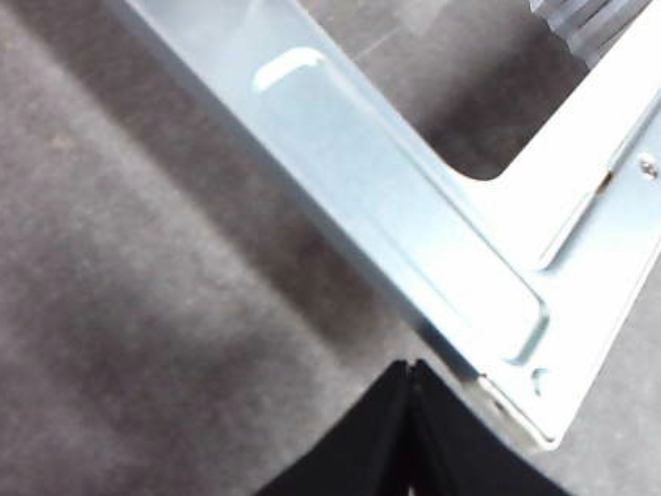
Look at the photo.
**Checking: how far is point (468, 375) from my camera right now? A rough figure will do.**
~128 millimeters.

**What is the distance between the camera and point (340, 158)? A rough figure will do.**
~132 millimeters.

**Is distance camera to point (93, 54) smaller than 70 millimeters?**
Nope.

